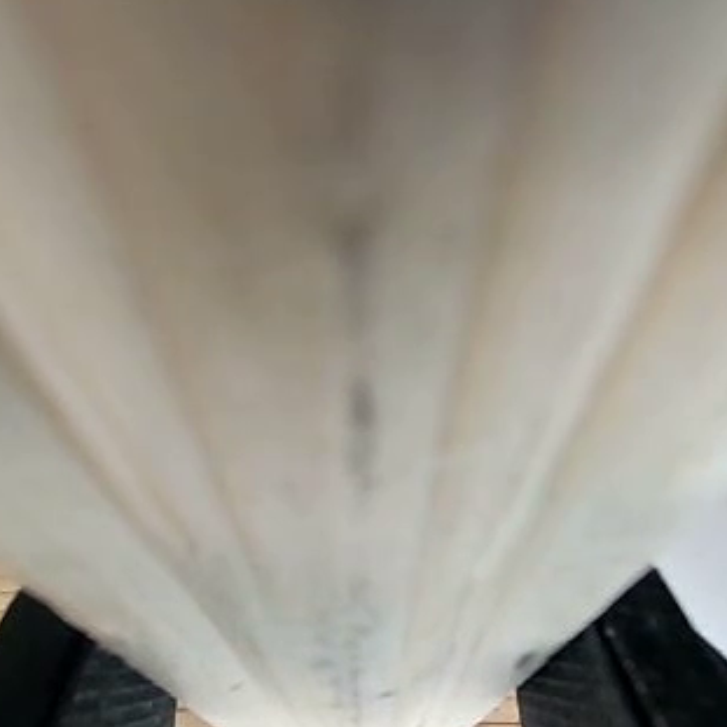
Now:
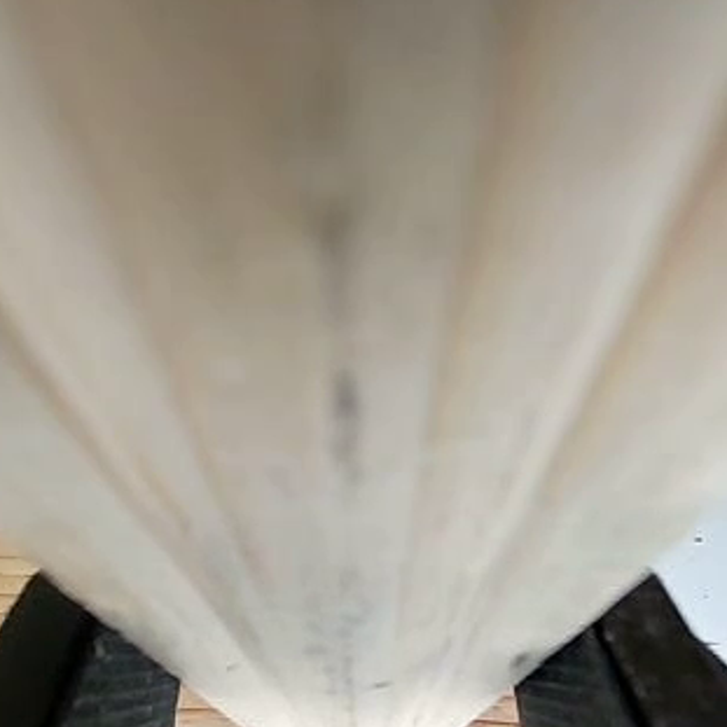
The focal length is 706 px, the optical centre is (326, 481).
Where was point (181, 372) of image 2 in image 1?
moved
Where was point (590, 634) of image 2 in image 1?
on the gripper
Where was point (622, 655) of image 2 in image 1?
on the gripper
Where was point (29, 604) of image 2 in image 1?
on the gripper
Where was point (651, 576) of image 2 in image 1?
on the gripper
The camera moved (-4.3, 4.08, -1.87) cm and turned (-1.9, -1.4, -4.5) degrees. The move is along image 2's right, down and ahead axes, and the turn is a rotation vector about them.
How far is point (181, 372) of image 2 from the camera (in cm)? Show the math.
In image 1: it moved, so can't triangulate
Depth by eye ≈ 4.3 cm
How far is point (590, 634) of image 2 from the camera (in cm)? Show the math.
In image 1: it moves with the camera, so can't triangulate
Depth by eye ≈ 6.5 cm
